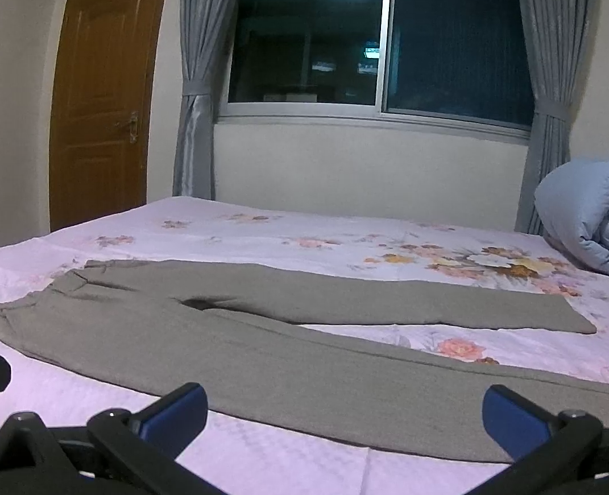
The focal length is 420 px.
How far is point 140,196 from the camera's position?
88.64 inches

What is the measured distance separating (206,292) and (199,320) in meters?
0.09

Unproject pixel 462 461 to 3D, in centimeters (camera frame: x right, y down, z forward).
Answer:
(11.9, 16.3, 27.8)

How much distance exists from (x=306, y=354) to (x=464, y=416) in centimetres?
18.4

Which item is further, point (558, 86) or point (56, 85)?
point (56, 85)

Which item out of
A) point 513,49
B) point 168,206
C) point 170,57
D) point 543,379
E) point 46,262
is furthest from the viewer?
point 170,57

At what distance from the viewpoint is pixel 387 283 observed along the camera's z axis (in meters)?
0.70

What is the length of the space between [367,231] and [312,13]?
1408mm

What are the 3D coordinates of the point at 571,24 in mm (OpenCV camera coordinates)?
(1233, -1125, 1526)

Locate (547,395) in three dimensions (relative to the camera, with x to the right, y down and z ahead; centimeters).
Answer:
(24.4, 14.6, 35.5)

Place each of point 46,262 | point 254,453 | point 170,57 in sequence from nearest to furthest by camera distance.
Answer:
point 254,453 → point 46,262 → point 170,57

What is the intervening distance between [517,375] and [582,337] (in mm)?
206

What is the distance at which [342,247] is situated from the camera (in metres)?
0.99

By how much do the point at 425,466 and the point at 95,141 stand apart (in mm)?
2543

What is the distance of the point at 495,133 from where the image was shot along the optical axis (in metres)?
1.86

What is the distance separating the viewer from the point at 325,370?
416 millimetres

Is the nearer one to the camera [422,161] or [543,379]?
[543,379]

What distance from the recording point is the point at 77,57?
2209mm

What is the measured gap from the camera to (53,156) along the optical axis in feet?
7.74

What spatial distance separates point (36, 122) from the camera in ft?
7.52

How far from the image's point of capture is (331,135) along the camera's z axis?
200.3cm

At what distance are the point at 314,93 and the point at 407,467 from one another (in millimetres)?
2011

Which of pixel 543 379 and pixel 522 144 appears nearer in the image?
pixel 543 379
